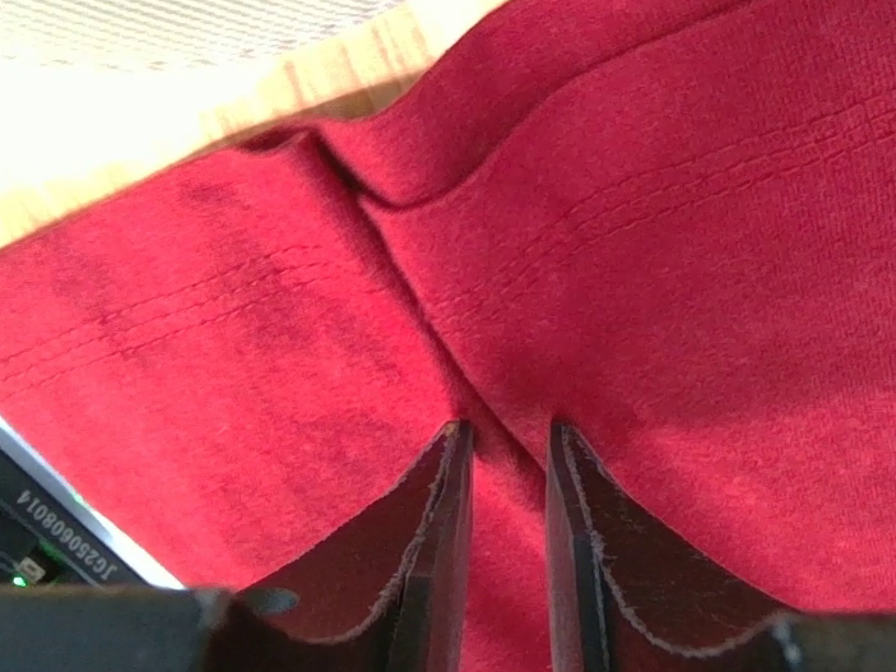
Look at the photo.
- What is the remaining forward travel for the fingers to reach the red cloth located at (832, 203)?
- 0.3 inches from the fingertips.
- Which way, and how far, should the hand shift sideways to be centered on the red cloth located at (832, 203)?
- Probably 1.8 inches to the right.
